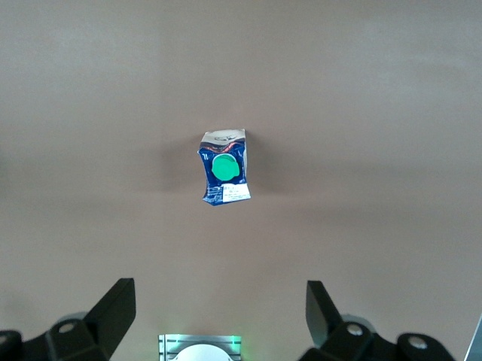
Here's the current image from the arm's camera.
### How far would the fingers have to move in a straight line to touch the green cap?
Roughly 0.217 m.

